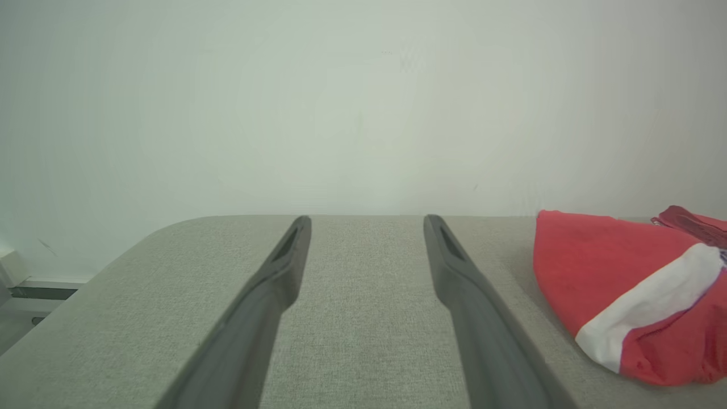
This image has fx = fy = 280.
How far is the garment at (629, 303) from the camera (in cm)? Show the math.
Actual span ≈ 13.7 cm
Edges: (629, 221), (629, 377)
Span in pixels = 377 - 221 = 156 px
Depth = focal length × actual span / span in pixels = 280 × 13.7 / 156 = 24.6 cm
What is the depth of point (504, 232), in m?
0.43
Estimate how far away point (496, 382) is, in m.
0.06
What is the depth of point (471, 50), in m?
0.52
